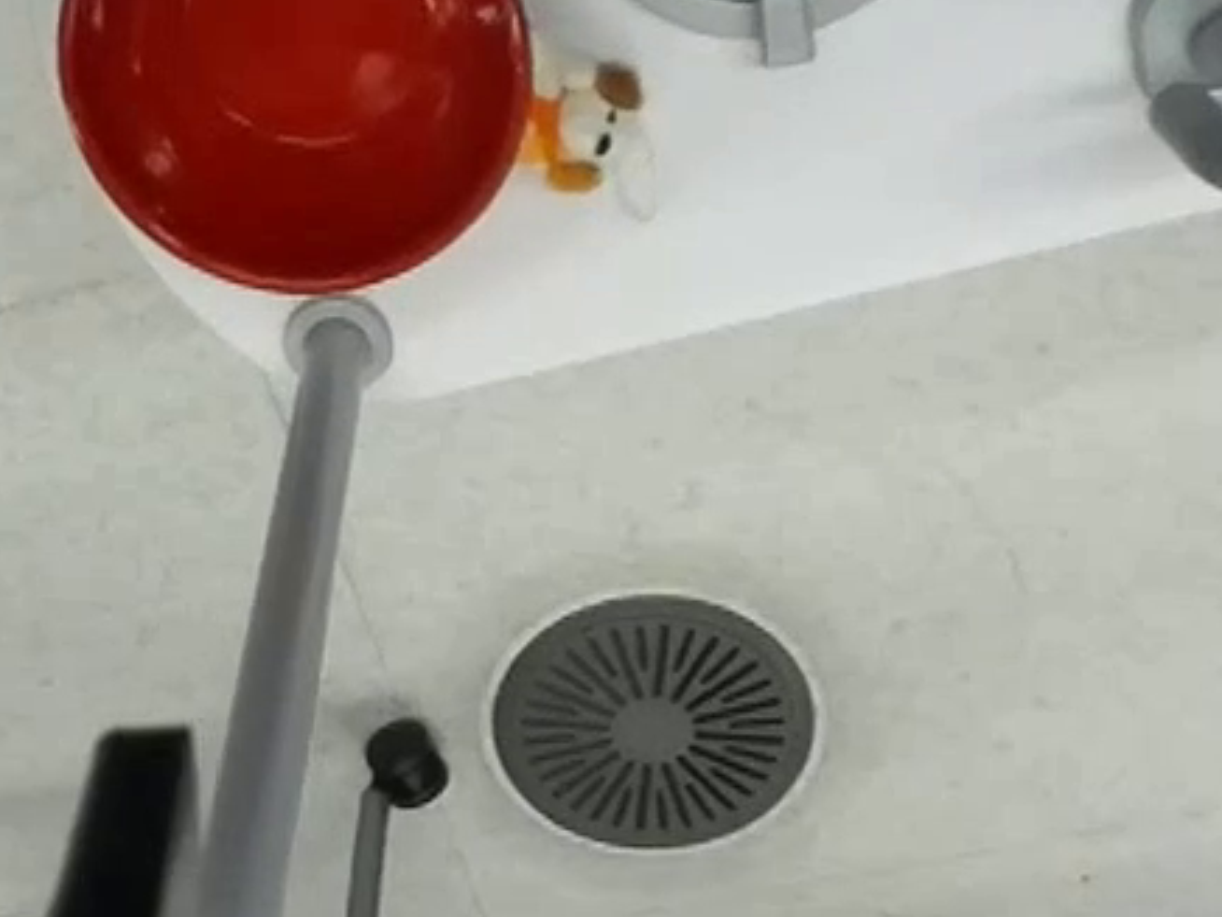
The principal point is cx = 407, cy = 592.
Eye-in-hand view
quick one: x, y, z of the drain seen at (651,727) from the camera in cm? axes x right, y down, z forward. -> (18.2, 9.8, 146.3)
